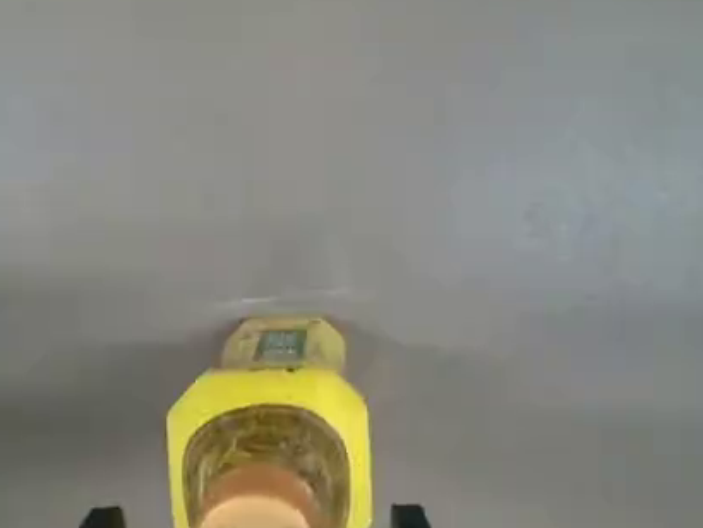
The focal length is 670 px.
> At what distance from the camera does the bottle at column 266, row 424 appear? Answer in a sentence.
Looking through the camera, the bottle at column 266, row 424 is about 177 mm away.
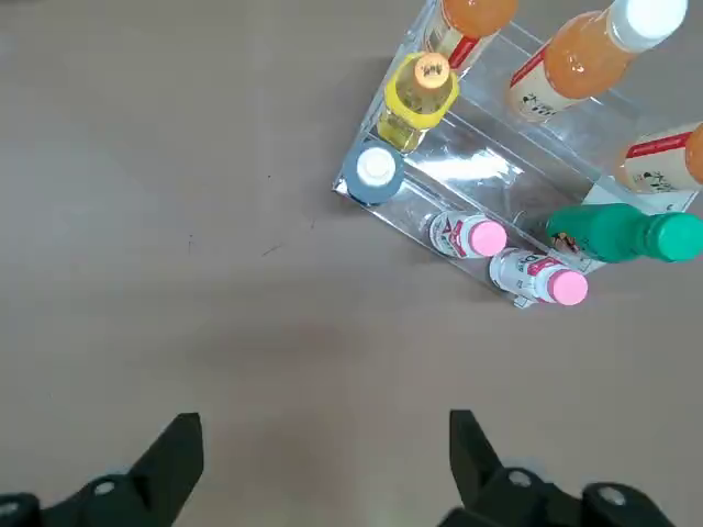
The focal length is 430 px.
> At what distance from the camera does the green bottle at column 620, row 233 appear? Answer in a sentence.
Looking through the camera, the green bottle at column 620, row 233 is about 426 mm away.
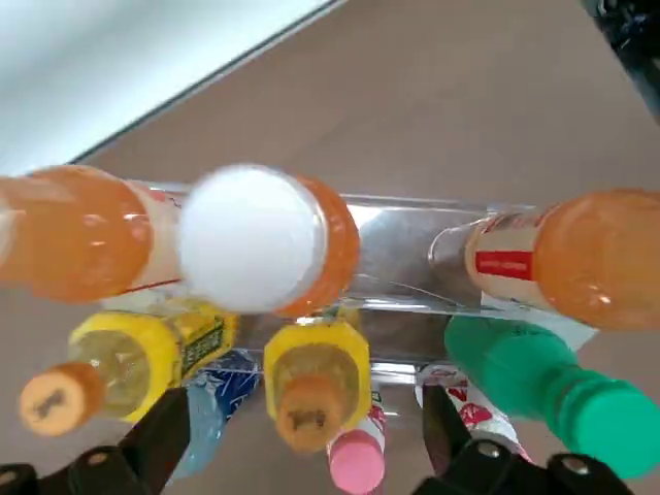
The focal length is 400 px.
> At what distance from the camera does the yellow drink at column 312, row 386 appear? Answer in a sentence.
Looking through the camera, the yellow drink at column 312, row 386 is about 174 mm away.
